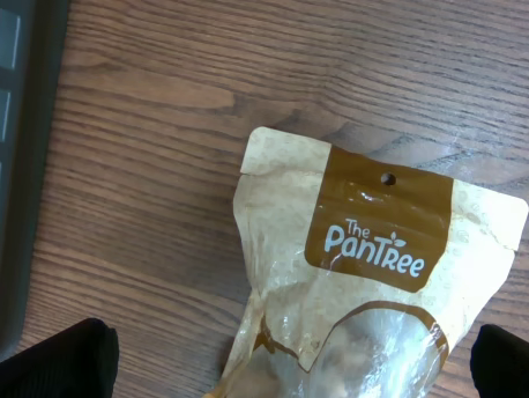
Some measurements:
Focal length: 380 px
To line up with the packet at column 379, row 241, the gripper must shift right.
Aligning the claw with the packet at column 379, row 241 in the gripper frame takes 0.044 m right and 0.023 m down.
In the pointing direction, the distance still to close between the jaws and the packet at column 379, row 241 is 0.088 m.
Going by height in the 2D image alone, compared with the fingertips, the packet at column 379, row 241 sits higher.
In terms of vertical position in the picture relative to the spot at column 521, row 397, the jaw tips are further up.
